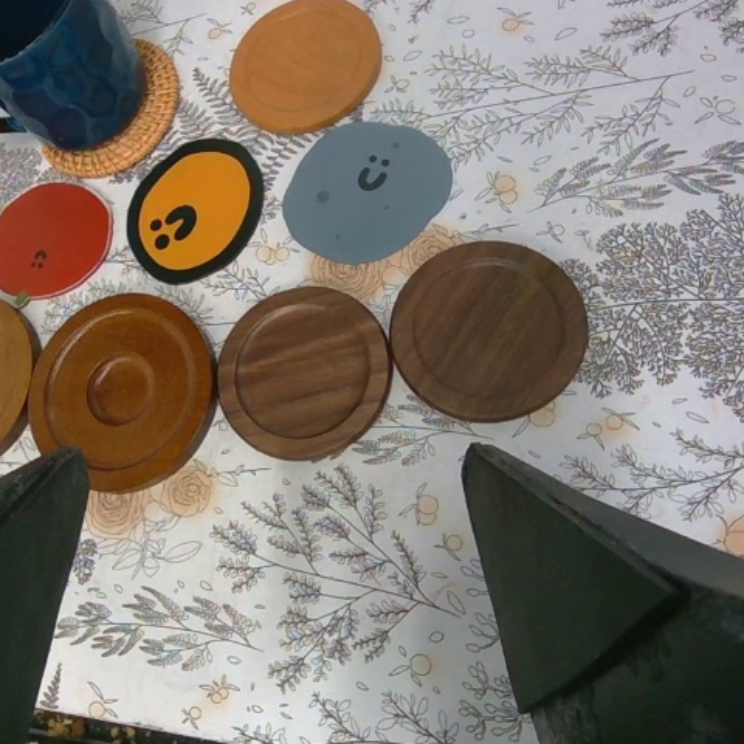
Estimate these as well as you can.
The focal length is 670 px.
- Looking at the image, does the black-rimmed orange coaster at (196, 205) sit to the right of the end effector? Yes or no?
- no
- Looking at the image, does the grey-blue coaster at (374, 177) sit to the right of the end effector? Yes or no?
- yes
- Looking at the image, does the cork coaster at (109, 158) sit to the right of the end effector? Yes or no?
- no
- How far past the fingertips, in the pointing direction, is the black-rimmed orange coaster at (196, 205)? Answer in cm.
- 24.2 cm
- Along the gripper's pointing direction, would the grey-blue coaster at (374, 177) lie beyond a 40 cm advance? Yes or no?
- no
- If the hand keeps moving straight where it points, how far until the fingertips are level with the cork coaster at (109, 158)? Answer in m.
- 0.285 m
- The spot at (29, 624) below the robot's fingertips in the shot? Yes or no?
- yes
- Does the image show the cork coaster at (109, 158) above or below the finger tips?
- above
